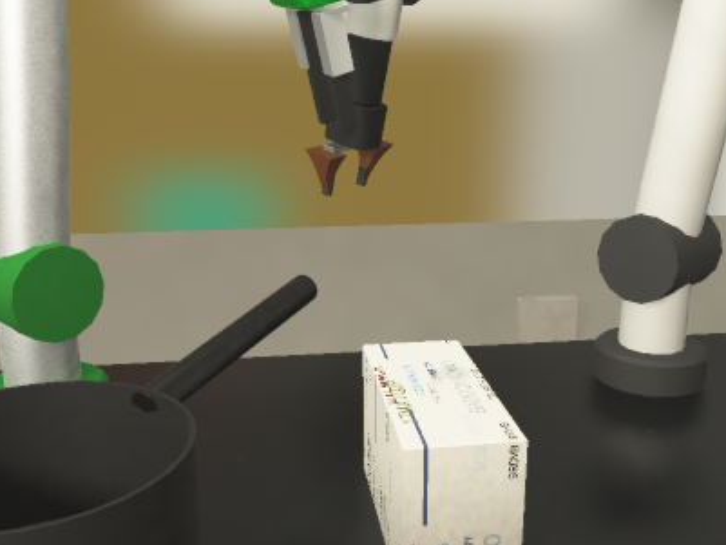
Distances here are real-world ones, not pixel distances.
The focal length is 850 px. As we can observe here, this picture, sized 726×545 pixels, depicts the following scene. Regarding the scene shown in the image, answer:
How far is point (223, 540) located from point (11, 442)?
5.56 inches

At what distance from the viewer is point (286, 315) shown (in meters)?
0.61

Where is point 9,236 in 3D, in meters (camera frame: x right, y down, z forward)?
(-0.254, -0.026, 0.623)

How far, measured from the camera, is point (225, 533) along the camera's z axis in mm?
532

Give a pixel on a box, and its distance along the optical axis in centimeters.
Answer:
(442, 471), 44.4 centimeters

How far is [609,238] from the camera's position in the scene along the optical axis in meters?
0.72

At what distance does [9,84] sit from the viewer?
0.60 metres

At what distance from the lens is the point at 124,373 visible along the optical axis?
2.572 ft

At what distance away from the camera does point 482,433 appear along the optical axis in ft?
1.49

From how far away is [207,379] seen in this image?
545 millimetres

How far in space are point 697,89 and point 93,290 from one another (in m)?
0.49

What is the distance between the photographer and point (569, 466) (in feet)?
1.99

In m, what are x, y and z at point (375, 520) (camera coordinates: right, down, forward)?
(0.008, 0.160, 0.543)
